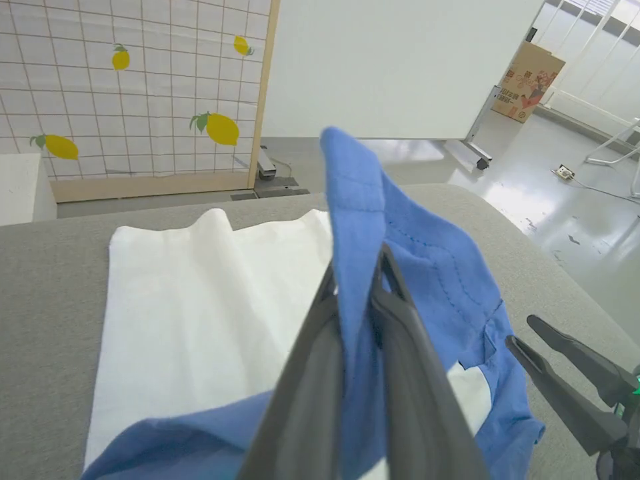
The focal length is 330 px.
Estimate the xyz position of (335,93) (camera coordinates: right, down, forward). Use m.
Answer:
(0.055, -0.505, 1.092)

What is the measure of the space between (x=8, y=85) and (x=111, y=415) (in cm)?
69.7

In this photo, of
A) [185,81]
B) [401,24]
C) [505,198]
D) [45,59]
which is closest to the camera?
[45,59]

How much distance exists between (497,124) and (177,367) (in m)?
2.595

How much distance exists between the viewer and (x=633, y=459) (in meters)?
0.177

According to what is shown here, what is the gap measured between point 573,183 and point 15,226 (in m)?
2.437

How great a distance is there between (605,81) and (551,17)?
2.435 feet

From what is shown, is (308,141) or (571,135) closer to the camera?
(308,141)

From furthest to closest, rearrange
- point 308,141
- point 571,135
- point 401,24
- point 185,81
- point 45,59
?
point 571,135, point 308,141, point 401,24, point 185,81, point 45,59

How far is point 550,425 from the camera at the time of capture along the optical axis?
0.309 metres

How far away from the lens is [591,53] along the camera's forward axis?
8.229 ft

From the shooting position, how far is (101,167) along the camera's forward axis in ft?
2.607

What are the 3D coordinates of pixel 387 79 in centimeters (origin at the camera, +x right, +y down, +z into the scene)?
(24.5, -58.5, 113.4)

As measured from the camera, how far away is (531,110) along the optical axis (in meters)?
2.309

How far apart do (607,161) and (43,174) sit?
10.840 ft

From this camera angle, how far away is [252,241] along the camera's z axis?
0.383 m

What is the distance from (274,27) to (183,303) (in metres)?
0.676

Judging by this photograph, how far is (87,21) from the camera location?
0.585 metres

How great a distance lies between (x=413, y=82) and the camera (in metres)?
1.192

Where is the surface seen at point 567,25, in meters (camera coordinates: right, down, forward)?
(2.173, -1.903, 2.534)

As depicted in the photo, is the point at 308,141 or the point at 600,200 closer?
the point at 308,141

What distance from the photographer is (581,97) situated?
2705 millimetres

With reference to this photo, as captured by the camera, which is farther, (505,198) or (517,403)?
(505,198)
